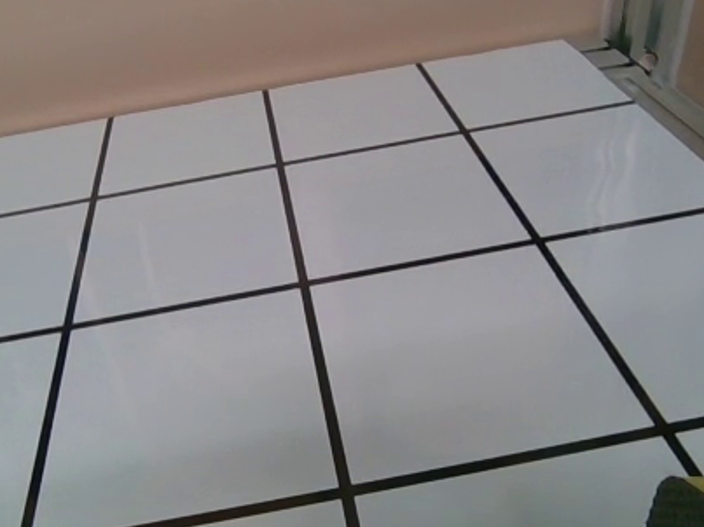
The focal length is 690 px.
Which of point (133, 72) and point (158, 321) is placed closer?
point (158, 321)

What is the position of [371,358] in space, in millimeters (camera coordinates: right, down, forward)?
(7, 35, 252)

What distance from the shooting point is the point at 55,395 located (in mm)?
250

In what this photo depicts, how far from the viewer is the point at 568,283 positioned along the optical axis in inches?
10.87

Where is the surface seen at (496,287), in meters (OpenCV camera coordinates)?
(0.057, 0.009, 0.277)

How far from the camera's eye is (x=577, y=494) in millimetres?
204

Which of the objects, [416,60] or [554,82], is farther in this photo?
[416,60]

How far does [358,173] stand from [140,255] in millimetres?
116

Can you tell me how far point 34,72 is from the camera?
43.7 centimetres

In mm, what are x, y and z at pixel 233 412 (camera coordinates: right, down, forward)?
(-42, 52, 238)

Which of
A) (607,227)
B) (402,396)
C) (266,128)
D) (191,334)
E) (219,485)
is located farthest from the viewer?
(266,128)

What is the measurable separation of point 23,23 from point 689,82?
16.84 inches

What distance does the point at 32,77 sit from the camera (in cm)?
43.8

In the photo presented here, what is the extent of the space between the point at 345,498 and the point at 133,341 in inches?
4.39

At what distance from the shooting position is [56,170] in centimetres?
38.4

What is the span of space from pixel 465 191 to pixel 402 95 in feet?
0.362

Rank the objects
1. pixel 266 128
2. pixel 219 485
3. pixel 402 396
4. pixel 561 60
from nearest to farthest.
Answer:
pixel 219 485
pixel 402 396
pixel 266 128
pixel 561 60

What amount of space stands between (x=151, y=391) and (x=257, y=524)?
7.0 centimetres

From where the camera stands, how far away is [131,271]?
1.001ft

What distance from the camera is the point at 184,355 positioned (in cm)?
26.1

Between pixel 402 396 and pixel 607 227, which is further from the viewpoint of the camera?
pixel 607 227

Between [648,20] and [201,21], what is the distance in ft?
0.964

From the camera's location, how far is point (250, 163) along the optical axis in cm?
37.0
